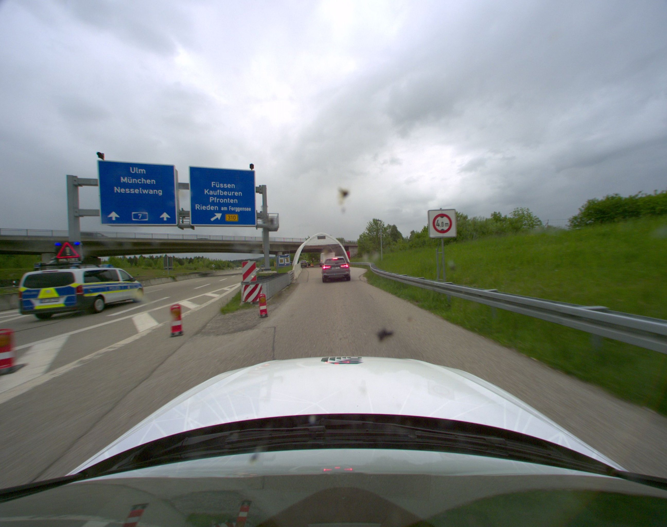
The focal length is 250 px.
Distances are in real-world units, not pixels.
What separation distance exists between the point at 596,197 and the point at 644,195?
3.03 meters

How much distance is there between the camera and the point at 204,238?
52.6 m

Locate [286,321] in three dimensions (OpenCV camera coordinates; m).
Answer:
(-1.37, 1.57, 6.62)

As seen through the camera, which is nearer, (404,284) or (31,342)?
(31,342)

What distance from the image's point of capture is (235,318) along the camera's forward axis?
7.59 metres

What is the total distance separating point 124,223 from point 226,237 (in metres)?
36.1

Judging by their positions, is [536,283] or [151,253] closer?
[536,283]

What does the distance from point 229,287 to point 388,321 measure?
16730 millimetres

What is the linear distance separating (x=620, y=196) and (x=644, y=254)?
51.6 ft

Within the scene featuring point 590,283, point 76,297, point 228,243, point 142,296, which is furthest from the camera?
point 228,243

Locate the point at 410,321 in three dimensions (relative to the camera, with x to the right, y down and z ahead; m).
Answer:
(1.71, 1.38, 5.88)

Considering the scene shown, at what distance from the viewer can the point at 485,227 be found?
2483 centimetres

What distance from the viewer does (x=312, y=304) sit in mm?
9214

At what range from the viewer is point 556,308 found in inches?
144

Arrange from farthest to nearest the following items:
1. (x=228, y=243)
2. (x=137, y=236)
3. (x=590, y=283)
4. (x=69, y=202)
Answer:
(x=228, y=243), (x=137, y=236), (x=69, y=202), (x=590, y=283)

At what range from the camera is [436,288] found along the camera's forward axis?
293 inches

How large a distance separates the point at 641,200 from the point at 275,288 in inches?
850

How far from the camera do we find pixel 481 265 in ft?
35.1

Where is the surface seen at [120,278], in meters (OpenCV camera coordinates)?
(-10.46, 0.80, 11.97)

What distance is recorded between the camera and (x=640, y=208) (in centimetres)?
1532

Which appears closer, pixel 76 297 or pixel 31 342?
pixel 31 342

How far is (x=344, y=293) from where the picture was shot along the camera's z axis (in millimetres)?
11448

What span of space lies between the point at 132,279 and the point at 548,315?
651 inches
